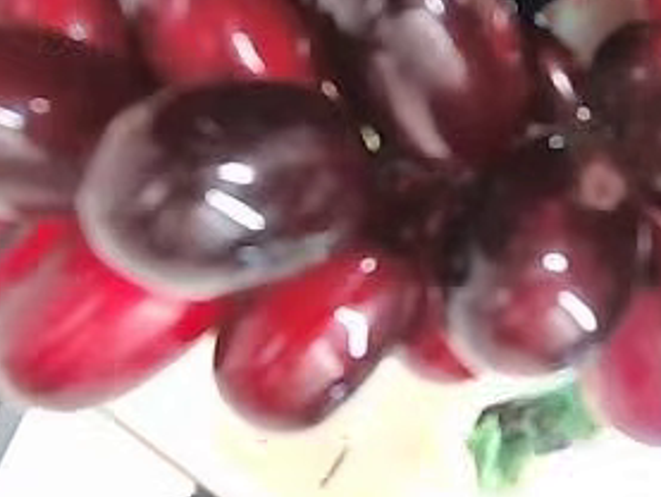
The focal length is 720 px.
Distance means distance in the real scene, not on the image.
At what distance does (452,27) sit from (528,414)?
366mm

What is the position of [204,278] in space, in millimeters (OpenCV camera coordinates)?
(-12, 3, 72)

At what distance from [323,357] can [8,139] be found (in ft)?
0.126

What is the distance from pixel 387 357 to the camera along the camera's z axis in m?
0.092

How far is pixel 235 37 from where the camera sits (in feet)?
0.258

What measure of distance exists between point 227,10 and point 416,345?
0.045 meters

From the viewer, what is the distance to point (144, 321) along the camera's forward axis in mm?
84

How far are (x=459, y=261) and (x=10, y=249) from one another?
0.164 feet

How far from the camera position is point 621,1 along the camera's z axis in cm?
8.9

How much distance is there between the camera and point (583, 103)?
0.280 feet

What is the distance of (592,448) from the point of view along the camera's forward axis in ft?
1.320

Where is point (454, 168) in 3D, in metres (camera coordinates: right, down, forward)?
(0.015, -0.010, 0.083)

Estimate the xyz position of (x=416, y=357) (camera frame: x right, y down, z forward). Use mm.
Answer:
(11, 14, 94)

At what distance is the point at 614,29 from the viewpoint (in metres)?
0.087

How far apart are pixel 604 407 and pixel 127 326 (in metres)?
0.056

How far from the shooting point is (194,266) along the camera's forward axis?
7.2 centimetres

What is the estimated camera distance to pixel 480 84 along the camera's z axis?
7.8 centimetres
